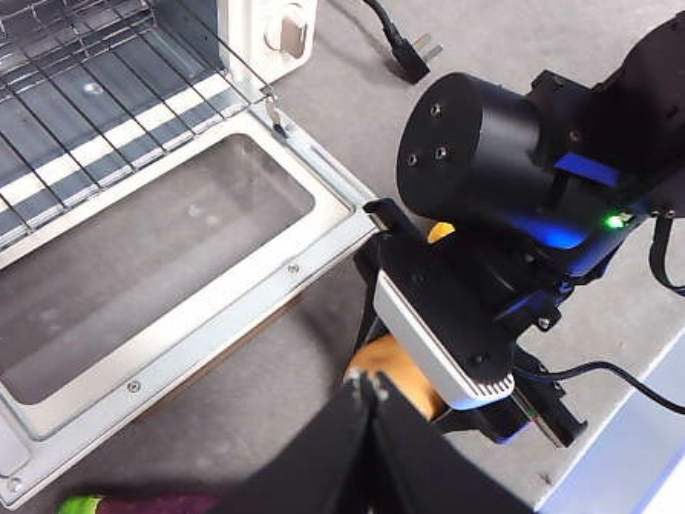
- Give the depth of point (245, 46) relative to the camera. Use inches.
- 20.0 inches from the camera.
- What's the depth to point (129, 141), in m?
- I'd estimate 0.498 meters.
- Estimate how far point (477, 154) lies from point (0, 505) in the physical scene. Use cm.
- 33.7 centimeters
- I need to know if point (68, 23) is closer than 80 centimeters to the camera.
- yes
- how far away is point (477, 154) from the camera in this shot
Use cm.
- It's 27.0 centimeters away.
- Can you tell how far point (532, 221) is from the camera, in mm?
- It's about 295 millimeters away.
